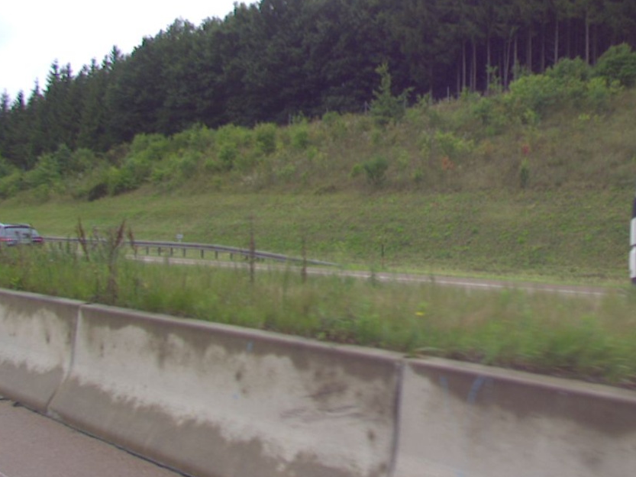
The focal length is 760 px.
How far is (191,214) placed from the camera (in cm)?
5841

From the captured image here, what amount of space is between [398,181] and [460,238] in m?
10.3

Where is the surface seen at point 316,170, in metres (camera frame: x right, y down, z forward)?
(0.01, -4.79, 55.37)

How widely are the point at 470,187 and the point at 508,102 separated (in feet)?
38.7

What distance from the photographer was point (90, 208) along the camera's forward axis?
75.1 meters

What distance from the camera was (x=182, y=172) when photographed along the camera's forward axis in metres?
69.6

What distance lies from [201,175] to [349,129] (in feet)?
47.4

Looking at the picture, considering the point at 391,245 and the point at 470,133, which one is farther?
the point at 470,133

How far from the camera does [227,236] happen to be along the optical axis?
48973 millimetres

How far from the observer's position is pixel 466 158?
45.1 m

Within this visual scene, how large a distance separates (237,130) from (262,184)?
20.5 m

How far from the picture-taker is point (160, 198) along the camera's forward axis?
67724 millimetres

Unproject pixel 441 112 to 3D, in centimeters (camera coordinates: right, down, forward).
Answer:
(962, -954, 5835)

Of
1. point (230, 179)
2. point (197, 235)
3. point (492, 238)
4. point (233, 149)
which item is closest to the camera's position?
point (492, 238)

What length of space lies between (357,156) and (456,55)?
63.1ft

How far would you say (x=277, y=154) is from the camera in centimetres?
6778

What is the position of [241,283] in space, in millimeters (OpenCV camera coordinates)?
(-673, 397, 7242)

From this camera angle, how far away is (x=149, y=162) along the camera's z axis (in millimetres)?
76606

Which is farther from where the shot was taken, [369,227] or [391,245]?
[369,227]

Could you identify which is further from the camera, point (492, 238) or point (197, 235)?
point (197, 235)

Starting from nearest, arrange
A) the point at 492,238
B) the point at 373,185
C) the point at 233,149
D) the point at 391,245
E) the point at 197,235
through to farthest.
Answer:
the point at 492,238 → the point at 391,245 → the point at 373,185 → the point at 197,235 → the point at 233,149

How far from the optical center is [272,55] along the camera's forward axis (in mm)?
80728

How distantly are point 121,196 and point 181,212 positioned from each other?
16285mm
